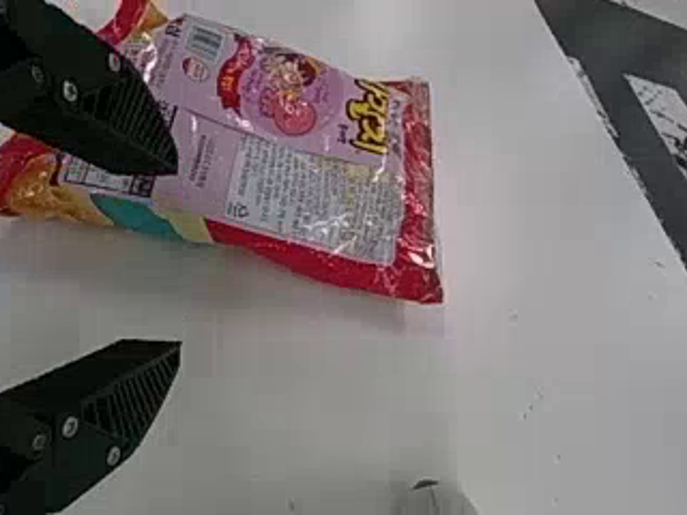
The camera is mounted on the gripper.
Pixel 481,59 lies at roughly 485mm from the camera.
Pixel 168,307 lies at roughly 239mm from the camera.
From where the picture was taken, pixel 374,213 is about 269mm away.
